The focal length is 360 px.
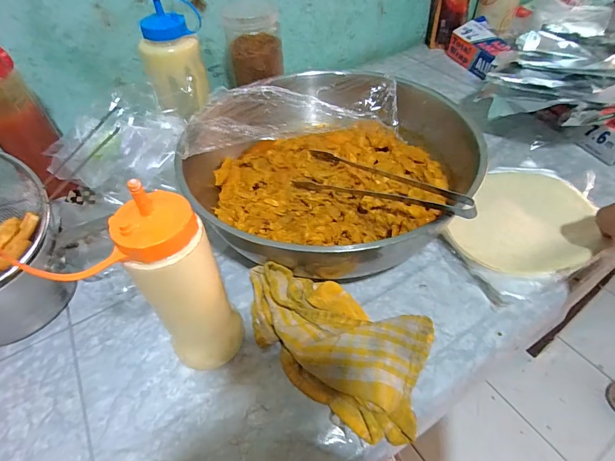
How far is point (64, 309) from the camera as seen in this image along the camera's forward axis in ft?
1.437

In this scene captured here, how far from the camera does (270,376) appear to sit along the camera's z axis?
372 millimetres

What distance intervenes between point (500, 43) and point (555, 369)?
3.005 feet

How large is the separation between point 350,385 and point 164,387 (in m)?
0.193

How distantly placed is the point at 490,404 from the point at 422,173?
873 mm

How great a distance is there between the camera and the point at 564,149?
1.895ft

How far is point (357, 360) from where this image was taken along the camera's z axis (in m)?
0.335

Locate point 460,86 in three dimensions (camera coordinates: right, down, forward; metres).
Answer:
(0.320, -0.300, 0.753)

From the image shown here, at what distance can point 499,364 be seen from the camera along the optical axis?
108.2 centimetres

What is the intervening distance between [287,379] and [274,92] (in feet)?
1.303

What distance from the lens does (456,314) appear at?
15.92 inches

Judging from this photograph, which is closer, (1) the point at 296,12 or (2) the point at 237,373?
(2) the point at 237,373

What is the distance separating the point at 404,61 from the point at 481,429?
996 mm

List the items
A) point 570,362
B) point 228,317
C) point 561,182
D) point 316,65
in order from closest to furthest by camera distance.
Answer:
point 228,317 < point 561,182 < point 316,65 < point 570,362

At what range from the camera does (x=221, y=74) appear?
26.57 inches

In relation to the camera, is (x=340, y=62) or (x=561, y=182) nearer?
(x=561, y=182)

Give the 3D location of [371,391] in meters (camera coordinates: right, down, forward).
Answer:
(0.056, 0.142, 0.317)

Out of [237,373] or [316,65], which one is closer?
[237,373]

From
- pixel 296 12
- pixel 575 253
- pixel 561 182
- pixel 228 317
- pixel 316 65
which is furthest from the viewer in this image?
pixel 316 65

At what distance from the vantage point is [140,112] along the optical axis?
0.515 m

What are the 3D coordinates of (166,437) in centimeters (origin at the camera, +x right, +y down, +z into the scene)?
(-13.2, 19.5, 33.9)

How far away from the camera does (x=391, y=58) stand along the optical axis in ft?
2.857

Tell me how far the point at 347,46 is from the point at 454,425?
1026 millimetres
